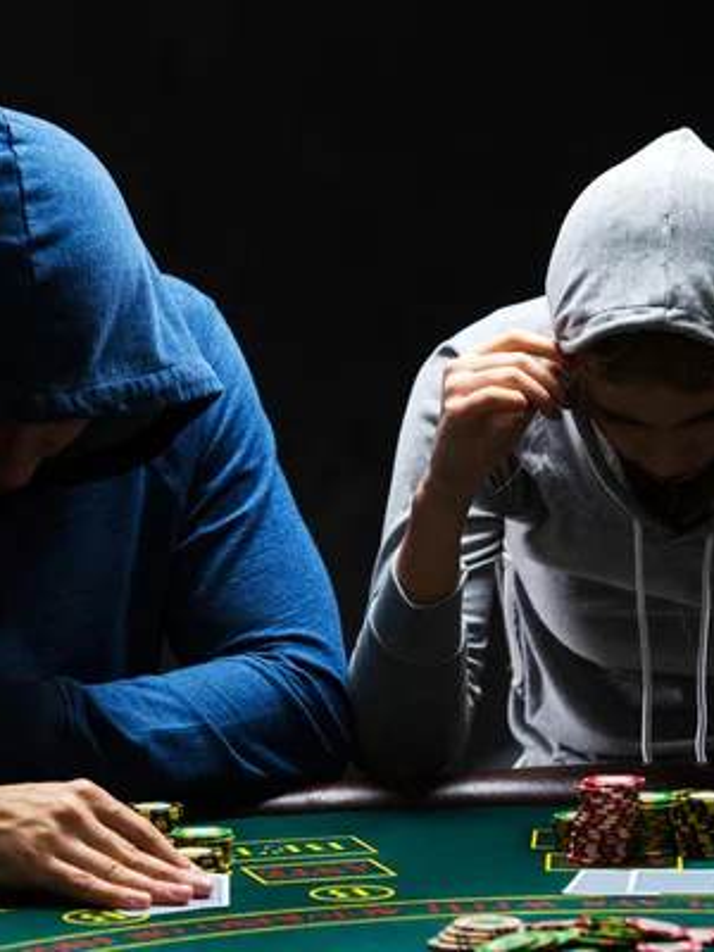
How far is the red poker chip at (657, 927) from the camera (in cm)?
217.2
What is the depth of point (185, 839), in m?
2.51
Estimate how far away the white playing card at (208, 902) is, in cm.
237.1
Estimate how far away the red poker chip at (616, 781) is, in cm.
259.0
